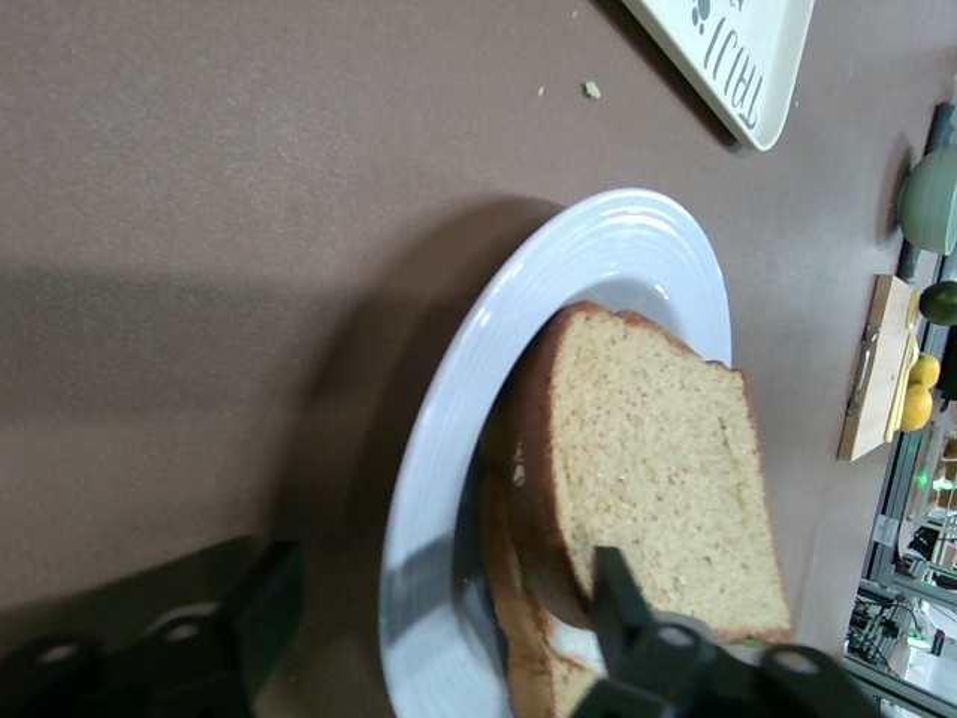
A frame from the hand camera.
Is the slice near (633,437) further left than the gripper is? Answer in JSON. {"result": false}
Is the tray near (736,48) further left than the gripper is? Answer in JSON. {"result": false}
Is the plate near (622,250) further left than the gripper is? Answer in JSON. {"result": false}
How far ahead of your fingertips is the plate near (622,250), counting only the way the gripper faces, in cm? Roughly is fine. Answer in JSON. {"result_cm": 4}
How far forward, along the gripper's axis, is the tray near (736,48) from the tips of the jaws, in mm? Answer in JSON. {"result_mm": 156}
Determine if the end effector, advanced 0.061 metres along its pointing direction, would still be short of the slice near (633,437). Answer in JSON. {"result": false}
